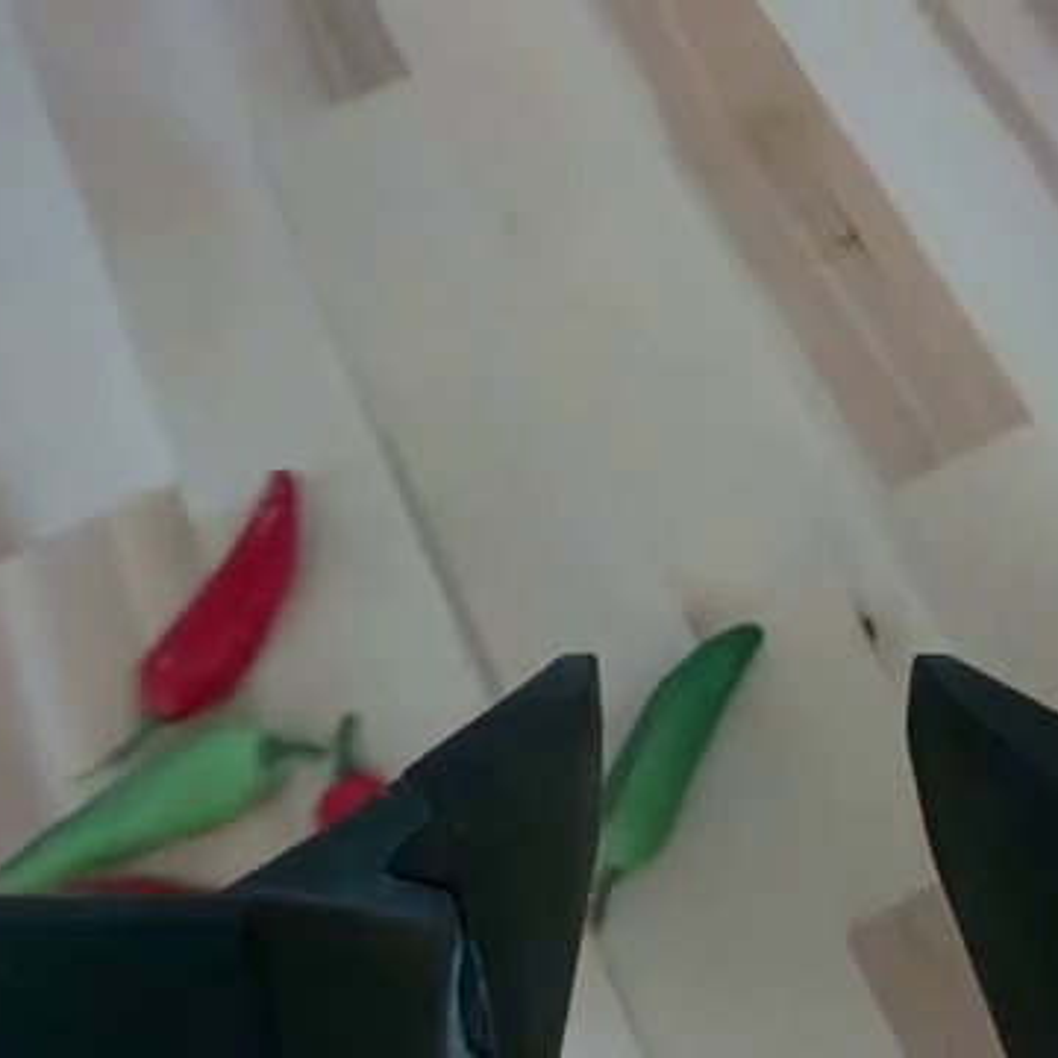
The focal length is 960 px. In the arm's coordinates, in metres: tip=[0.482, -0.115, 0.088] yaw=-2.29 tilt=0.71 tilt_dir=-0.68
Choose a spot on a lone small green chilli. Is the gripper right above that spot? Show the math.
Lone small green chilli: at (671, 753)
Spot straight below the gripper: (734, 786)
Gap right in the image ≈ -0.012 m
Gap up in the image ≈ 0.005 m
Image right, in the arm's axes = (cos(yaw), sin(yaw)) = (cos(-2.29), sin(-2.29)) = (-0.659, -0.752)
Image up, in the arm's axes = (-sin(yaw), cos(yaw)) = (0.752, -0.659)
Move = gap right × image right + gap up × image up = -0.012 × (-0.659, -0.752) + 0.005 × (0.752, -0.659) = (0.012, 0.006) m
Target = tip + move = (0.482, -0.115) + (0.012, 0.006) = (0.494, -0.109) m
Length of the move = √(0.012² + 0.006²) = 0.013 m
Lined up (within 0.02 m)? 0.013 < 0.02, so yes
